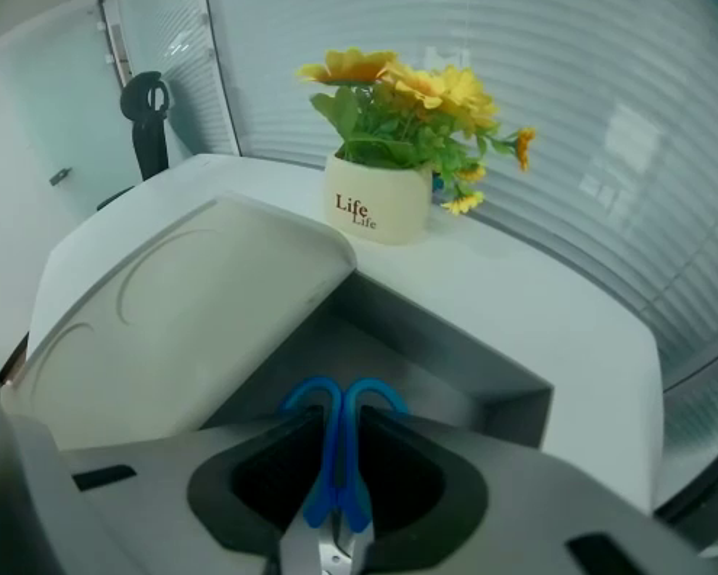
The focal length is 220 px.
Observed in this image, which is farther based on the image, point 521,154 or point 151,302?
point 521,154

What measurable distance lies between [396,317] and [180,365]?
0.356ft

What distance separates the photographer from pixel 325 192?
230 mm

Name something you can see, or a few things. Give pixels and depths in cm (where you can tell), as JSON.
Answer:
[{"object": "open grey container", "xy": [454, 366], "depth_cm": 11.7}, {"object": "scissors", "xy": [338, 466]}]

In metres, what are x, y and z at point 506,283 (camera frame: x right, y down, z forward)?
(0.150, -0.005, 0.205)

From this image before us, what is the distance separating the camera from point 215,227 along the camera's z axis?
0.132 metres

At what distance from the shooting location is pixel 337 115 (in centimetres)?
15.8

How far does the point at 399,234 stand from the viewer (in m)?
0.225

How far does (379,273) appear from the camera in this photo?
0.676ft

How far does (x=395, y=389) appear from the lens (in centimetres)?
12.9

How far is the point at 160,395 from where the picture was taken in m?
0.063

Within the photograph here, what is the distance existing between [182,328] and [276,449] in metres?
0.069

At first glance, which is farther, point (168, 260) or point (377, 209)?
point (377, 209)

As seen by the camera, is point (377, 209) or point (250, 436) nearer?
point (250, 436)

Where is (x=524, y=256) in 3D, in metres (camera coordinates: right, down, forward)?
(0.201, -0.040, 0.238)

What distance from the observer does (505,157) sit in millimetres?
240

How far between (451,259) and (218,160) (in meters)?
0.641

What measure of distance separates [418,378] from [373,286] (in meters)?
0.069
